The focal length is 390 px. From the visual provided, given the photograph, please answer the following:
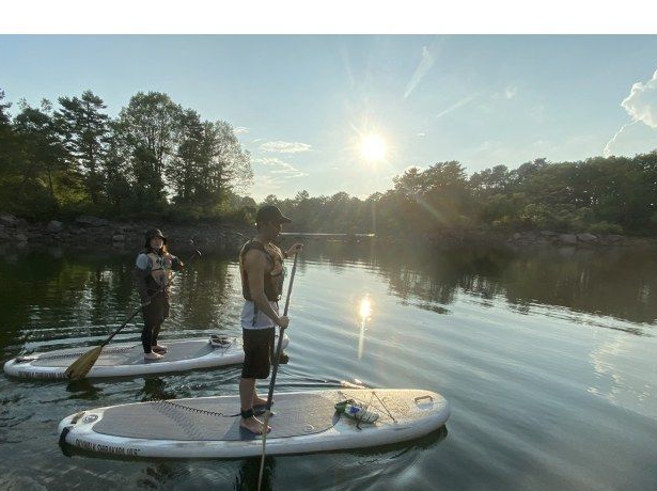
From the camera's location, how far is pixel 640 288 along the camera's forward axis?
23404 millimetres

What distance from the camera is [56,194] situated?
48.0 meters

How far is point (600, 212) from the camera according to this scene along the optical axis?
82330 mm

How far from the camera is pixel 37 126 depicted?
146ft

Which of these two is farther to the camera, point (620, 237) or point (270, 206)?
point (620, 237)

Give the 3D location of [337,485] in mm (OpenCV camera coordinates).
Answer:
(98, 2909, 4591)

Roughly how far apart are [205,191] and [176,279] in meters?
37.6

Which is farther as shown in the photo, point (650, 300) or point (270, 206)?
point (650, 300)

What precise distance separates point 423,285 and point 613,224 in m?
71.0

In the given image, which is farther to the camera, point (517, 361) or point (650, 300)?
point (650, 300)

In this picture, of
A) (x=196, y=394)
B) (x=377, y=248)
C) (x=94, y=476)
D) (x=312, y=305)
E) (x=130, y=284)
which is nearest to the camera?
(x=94, y=476)

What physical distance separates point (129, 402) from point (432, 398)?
5136 millimetres

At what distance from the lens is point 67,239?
41803 millimetres

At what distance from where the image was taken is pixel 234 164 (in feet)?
191

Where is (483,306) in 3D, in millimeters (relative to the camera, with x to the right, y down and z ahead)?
(6264, 2550, 16423)

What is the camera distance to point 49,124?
1772 inches

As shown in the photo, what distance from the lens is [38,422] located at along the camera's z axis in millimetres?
5420

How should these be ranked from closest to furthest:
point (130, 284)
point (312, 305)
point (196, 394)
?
point (196, 394) < point (312, 305) < point (130, 284)

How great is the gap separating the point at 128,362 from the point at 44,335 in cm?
390

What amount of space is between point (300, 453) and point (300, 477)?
0.43 m

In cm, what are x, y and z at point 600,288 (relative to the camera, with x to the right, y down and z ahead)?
(1492, 246, 2272)

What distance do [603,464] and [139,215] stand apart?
52.4 meters

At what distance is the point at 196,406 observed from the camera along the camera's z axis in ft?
19.2
